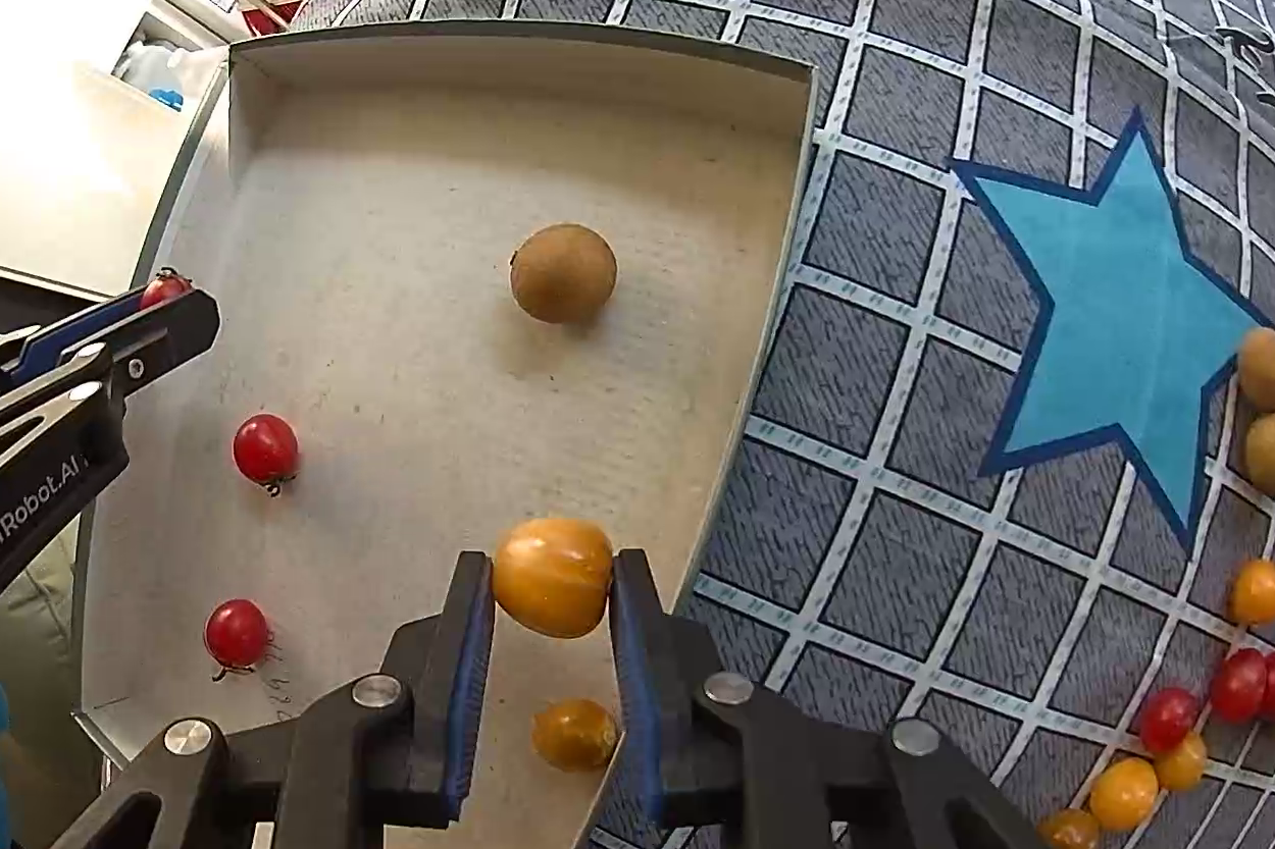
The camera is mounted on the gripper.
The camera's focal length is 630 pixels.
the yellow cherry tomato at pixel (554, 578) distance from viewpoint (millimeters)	111
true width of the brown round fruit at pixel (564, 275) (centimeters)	3
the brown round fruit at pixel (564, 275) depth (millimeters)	152
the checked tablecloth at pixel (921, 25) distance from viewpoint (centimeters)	15
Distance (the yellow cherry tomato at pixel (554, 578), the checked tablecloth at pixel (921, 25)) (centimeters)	20
